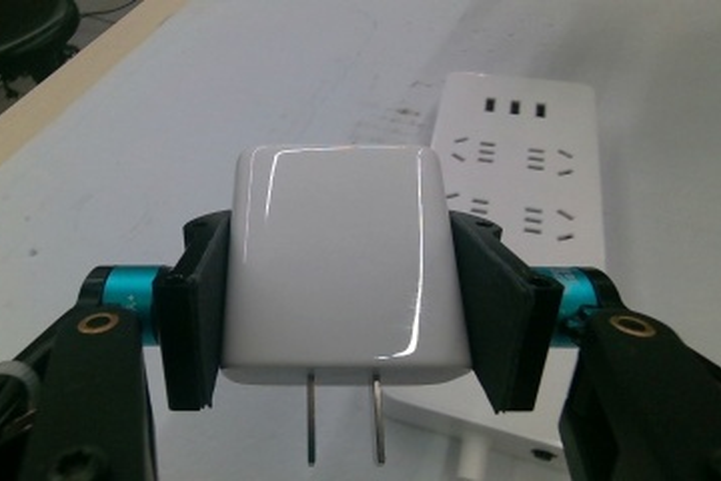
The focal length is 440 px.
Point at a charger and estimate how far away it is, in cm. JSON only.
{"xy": [343, 311], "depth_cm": 8.8}
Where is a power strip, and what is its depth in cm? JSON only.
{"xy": [515, 145], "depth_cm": 23.9}
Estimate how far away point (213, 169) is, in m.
0.299
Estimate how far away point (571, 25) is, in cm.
34.4
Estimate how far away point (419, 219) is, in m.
0.096
